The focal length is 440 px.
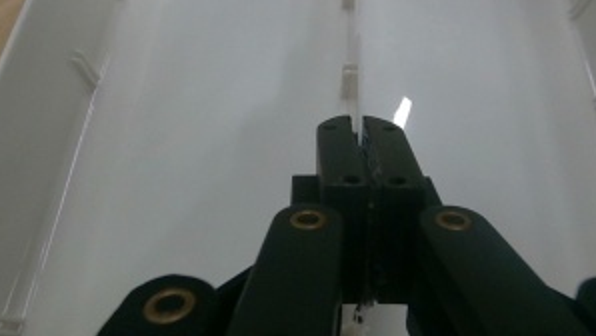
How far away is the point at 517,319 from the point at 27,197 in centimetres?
15.8

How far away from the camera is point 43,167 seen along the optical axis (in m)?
0.165

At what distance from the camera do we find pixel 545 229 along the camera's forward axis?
16.7 cm

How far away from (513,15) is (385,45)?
6.5cm

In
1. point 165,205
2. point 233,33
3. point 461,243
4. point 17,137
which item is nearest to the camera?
point 461,243

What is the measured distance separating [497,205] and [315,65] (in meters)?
0.097

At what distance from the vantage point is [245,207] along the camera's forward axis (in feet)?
0.565

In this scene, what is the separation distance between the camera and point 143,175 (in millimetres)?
176

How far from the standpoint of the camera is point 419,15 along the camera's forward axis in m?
0.199

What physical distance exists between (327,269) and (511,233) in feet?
0.429

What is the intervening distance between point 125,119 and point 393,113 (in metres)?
0.112

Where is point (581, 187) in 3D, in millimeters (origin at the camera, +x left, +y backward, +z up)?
(-117, -172, -8)

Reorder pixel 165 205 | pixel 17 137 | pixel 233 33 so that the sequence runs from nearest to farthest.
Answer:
pixel 17 137
pixel 165 205
pixel 233 33

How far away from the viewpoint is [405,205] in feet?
0.271

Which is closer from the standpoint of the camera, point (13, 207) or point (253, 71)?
point (13, 207)

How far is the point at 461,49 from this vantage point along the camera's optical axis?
0.634ft

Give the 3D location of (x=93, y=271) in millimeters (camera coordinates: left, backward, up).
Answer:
(74, -163, -37)

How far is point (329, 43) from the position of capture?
0.638ft

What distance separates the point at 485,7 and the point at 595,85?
0.061 meters

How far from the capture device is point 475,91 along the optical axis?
0.186m

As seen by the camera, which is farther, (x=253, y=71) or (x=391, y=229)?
(x=253, y=71)

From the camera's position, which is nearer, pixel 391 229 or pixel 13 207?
pixel 391 229

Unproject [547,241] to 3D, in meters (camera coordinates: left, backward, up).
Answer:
(-0.099, -0.166, -0.029)
